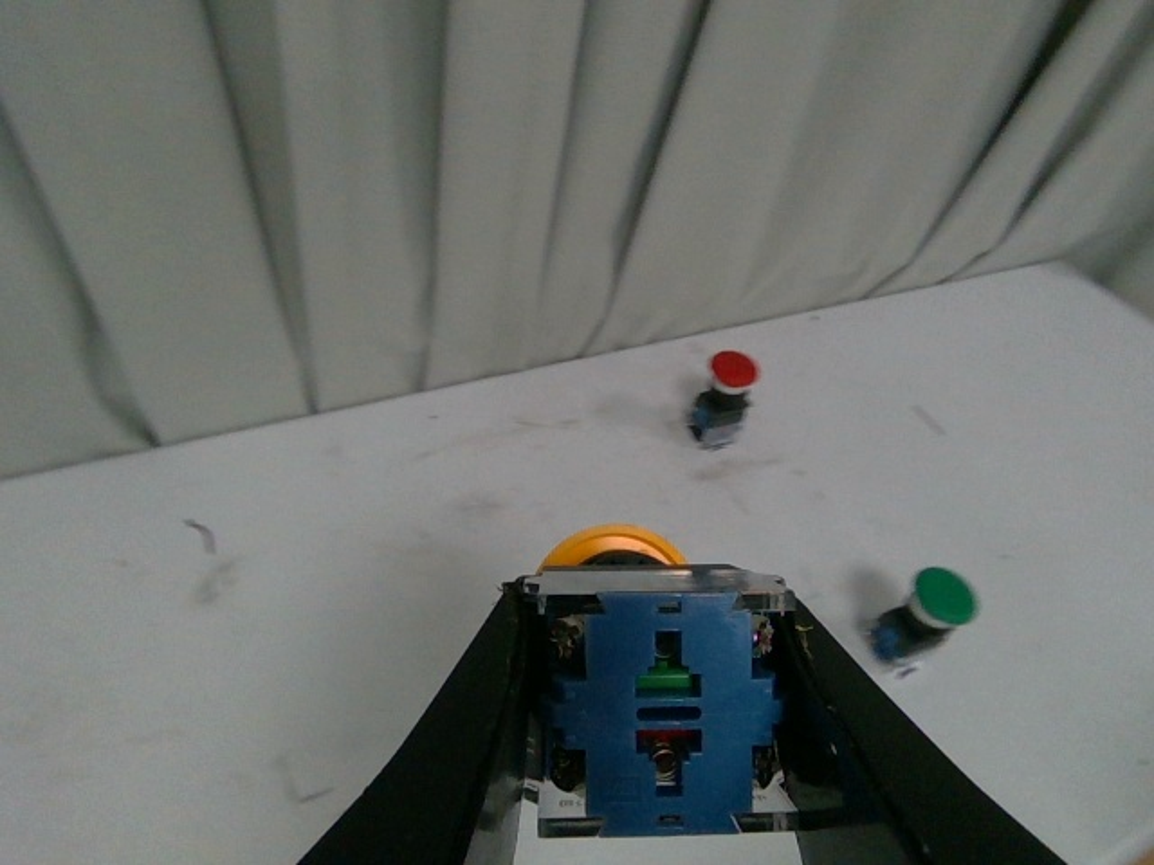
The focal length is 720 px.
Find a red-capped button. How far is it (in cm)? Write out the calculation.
Location: (734, 370)
Opposite edges: (713, 370), (758, 370)
Apparent size = 758 - 713 = 45 px
Physical size ≈ 3.4 cm
Distance from the camera = focal length * physical size / apparent size = 720 * 3.4 / 45 = 54.4 cm
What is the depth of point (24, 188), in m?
0.34
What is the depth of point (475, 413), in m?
0.58
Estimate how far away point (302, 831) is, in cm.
36.4
